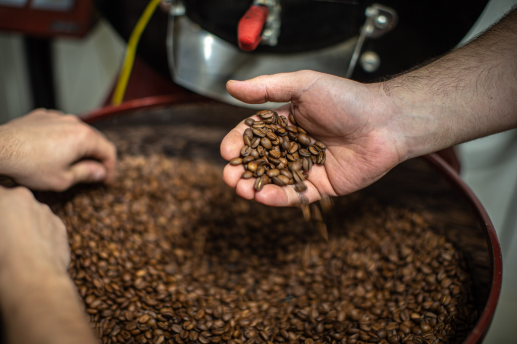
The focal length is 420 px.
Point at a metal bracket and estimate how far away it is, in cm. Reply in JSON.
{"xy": [373, 29], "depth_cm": 53.3}
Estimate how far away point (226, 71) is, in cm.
59.3
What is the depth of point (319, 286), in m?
0.51
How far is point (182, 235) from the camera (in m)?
0.59
